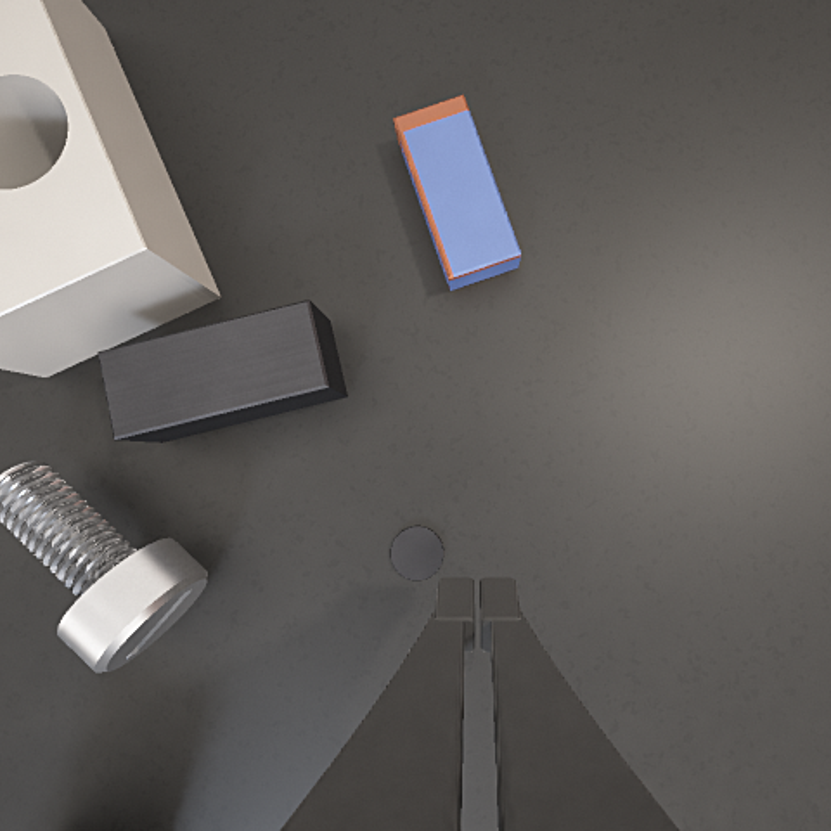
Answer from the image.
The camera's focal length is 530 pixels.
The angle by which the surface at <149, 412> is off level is 0°.
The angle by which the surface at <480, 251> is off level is 0°.
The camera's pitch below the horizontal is 82°.
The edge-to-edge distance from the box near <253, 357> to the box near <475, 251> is 4.3 cm.
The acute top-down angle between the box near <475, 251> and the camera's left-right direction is 72°.
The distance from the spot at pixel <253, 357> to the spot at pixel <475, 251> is 7.8 cm.
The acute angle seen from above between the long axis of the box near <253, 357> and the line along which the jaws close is 13°.
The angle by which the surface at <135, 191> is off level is 90°.
